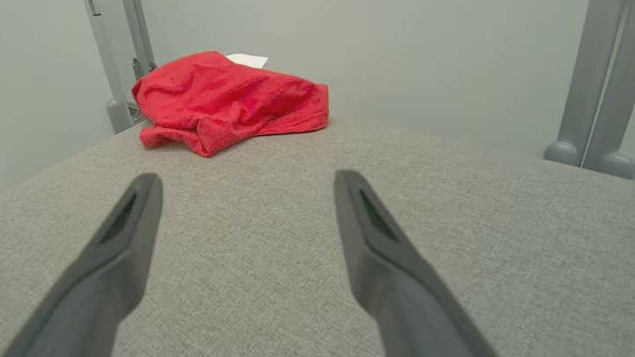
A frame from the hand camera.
1. So how far is the point at [188, 144] from the garment near [233, 102] in centimeters?
7.3 centimetres.
2. So how far is the point at [466, 238] from the point at [399, 298] in centimeters?
24.2 centimetres.
3. So how far is the point at [606, 63] from the point at [571, 69] in centimeters?
3.7 centimetres.
4. So how far is the point at [457, 260] from the point at [194, 351] in centimeters?
16.5 centimetres.
5. The point at [194, 351] is it farther from camera than the garment near [233, 102]? (yes/no)
No.
